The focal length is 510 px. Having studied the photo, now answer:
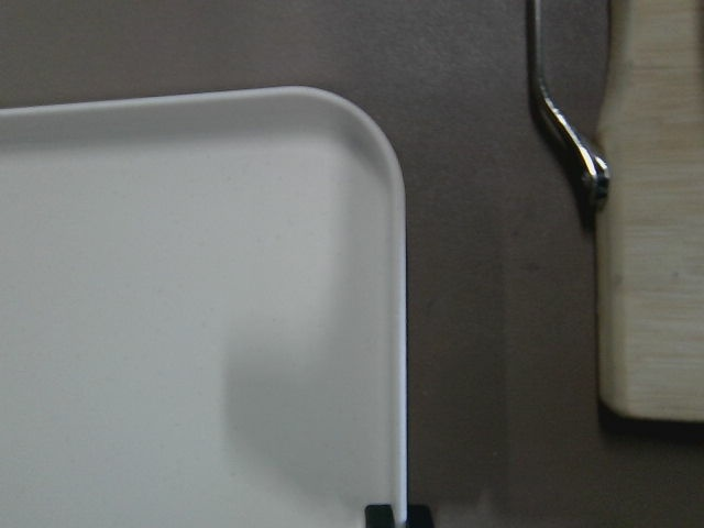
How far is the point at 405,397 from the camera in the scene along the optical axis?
0.15 m

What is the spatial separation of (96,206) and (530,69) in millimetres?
150

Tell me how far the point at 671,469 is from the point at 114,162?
19.9 centimetres

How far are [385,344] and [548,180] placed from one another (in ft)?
0.23

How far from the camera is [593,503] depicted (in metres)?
0.14

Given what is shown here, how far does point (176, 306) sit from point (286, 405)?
50 mm

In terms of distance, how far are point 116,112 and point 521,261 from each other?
141 millimetres

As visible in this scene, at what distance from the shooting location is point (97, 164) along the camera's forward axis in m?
0.18

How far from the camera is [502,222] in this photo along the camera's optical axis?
0.15 metres

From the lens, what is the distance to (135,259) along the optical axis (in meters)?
0.17

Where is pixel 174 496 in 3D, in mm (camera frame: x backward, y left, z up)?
(-169, 60, -78)

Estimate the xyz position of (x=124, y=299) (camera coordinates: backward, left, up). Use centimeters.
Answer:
(-17.5, 7.9, -1.3)

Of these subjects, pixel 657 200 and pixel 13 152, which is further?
pixel 13 152

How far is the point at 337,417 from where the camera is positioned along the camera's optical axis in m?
0.16

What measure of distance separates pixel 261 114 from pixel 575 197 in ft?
0.33

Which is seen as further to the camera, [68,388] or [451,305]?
[68,388]

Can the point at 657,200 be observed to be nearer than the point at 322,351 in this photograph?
Yes

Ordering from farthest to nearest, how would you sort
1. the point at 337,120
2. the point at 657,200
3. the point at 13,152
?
the point at 13,152 > the point at 337,120 > the point at 657,200

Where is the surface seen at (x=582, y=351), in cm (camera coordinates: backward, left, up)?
(-14.6, -6.6, -2.6)

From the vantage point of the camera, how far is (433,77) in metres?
0.15

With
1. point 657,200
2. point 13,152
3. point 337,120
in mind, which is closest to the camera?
point 657,200

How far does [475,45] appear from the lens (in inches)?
6.01

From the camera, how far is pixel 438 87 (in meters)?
0.15
